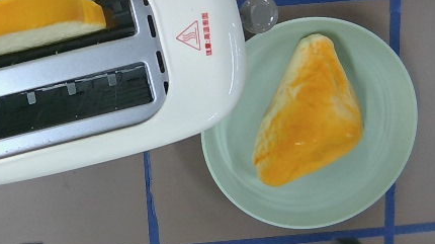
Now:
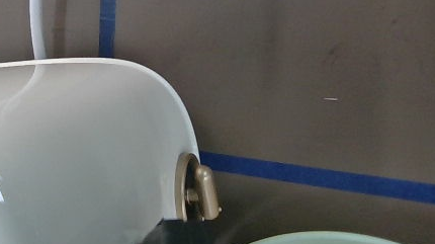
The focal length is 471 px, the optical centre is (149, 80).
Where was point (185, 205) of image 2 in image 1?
hidden
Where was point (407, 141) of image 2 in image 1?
out of view
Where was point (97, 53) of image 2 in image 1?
out of view
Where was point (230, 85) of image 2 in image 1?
out of view
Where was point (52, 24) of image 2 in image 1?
out of view
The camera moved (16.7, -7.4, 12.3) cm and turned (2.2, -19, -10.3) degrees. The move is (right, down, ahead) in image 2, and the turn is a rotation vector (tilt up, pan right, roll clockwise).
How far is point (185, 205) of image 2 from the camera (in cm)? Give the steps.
In image 1: hidden, so can't triangulate
Depth: about 21.3 cm
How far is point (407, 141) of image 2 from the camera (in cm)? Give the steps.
In image 1: out of view, so can't triangulate
Depth: about 23.1 cm
